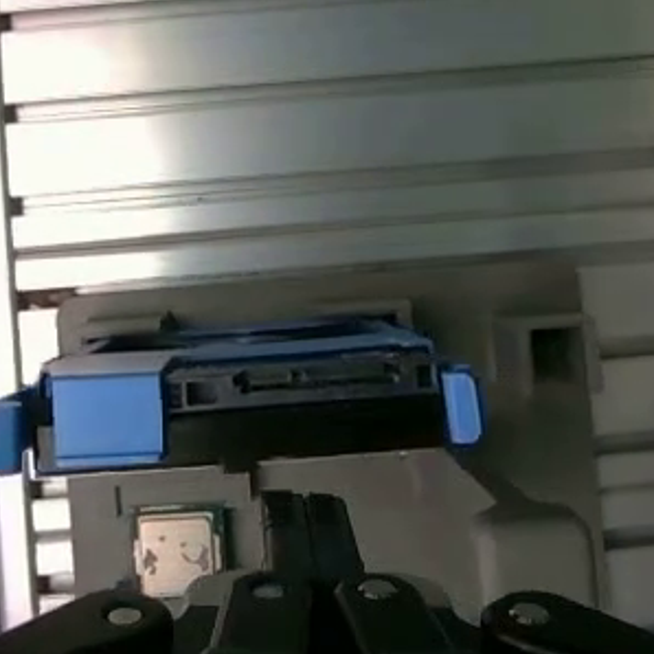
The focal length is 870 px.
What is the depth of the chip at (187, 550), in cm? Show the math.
Real size ≈ 3.7 cm
Endpoints: (134, 550), (229, 550)
Size in the image = 229 − 134 = 95 px
Depth = focal length × real size ÷ size in the image = 870 × 3.7 ÷ 95 = 33.9 cm
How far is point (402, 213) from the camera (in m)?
0.37
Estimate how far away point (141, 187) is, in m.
0.37
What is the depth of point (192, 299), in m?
0.36
